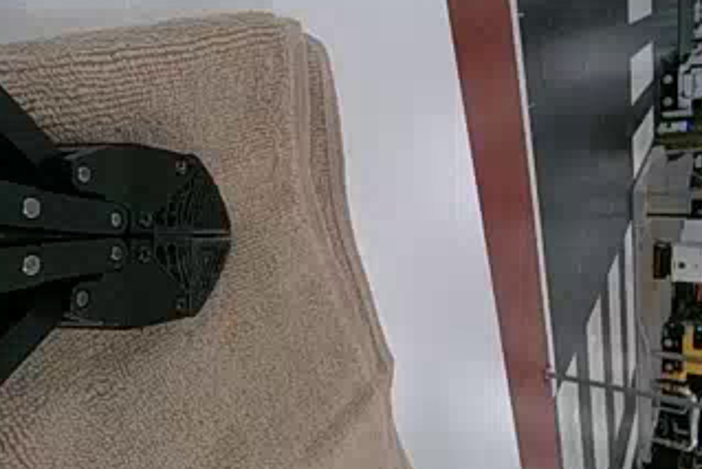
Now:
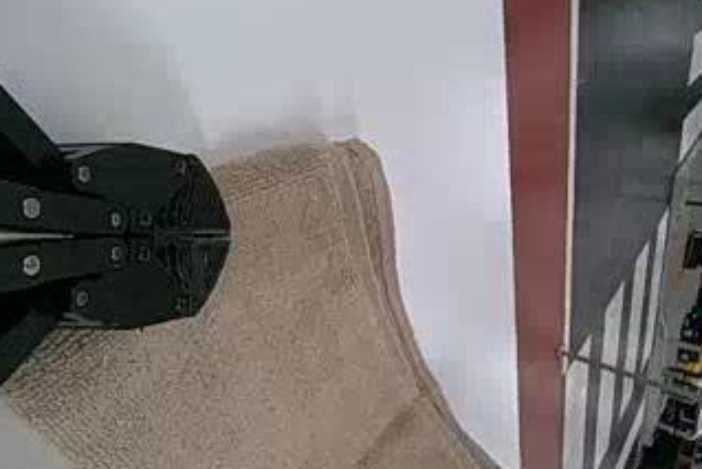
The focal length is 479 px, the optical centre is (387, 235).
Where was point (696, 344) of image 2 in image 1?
[678, 352]
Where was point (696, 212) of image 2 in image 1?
[657, 223]
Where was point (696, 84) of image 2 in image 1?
[638, 103]
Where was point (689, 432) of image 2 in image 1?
[686, 443]
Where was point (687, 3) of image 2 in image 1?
[618, 30]
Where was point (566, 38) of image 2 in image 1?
[513, 67]
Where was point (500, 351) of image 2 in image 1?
[489, 355]
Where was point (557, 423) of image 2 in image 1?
[555, 450]
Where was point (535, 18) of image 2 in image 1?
[481, 50]
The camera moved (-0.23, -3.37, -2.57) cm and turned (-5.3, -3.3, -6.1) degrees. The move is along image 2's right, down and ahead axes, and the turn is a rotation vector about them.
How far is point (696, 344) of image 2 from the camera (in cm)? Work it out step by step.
Same point in image 1: (678, 352)
Lens distortion: small
With the camera's turn undone = (678, 352) rotated by (5.3, 3.3, 6.1) degrees = (698, 341)
Disparity in y = 341 - 344 = -3 px, too small to triangulate
Depth by eye ~ 783.6 cm
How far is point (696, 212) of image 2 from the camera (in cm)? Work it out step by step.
Same point in image 1: (657, 223)
Lens distortion: small
With the camera's turn undone = (657, 223) rotated by (5.3, 3.3, 6.1) degrees = (698, 209)
Disparity in y = 209 - 212 = -3 px, too small to triangulate
Depth by eye ~ 692.6 cm
